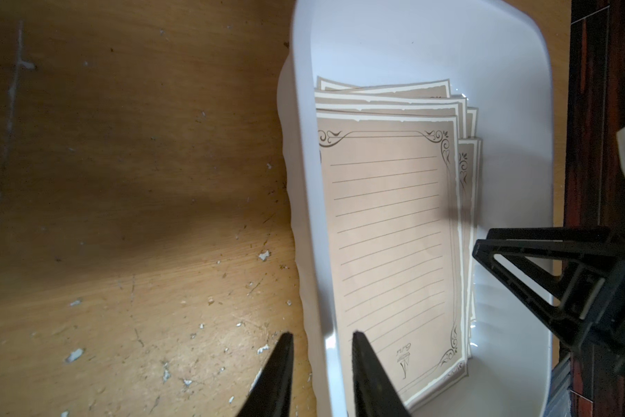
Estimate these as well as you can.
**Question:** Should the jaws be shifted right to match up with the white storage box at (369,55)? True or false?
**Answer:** True

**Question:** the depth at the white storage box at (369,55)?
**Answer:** 16.1cm

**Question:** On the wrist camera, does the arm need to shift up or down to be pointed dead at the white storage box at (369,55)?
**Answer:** Up

